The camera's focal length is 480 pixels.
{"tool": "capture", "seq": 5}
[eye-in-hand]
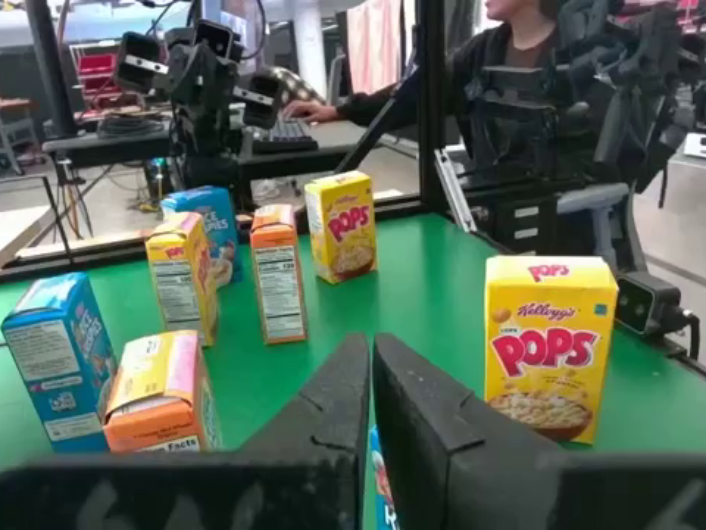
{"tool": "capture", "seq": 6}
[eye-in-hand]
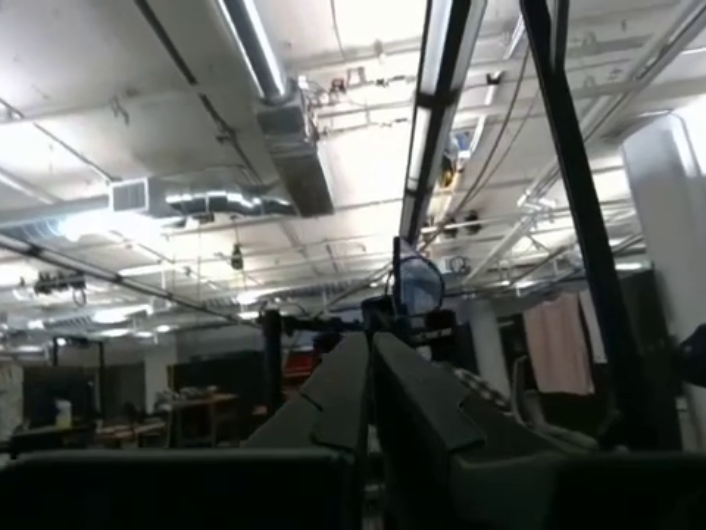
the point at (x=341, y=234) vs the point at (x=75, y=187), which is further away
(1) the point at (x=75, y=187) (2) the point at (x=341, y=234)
(2) the point at (x=341, y=234)
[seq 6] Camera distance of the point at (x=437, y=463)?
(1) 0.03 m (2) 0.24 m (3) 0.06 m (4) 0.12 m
(3) 0.06 m
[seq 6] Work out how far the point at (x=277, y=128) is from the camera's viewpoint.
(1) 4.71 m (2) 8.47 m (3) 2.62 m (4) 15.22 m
(3) 2.62 m
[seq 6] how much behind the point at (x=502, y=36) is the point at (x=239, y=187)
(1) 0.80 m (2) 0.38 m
(1) 0.80 m
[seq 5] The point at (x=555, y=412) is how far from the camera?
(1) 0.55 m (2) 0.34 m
(2) 0.34 m
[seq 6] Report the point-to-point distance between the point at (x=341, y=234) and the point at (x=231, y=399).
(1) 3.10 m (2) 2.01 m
(2) 2.01 m
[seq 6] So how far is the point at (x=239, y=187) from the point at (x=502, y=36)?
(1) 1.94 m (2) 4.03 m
(1) 1.94 m
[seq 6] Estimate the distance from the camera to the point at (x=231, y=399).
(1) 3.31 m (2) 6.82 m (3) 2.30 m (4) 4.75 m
(4) 4.75 m
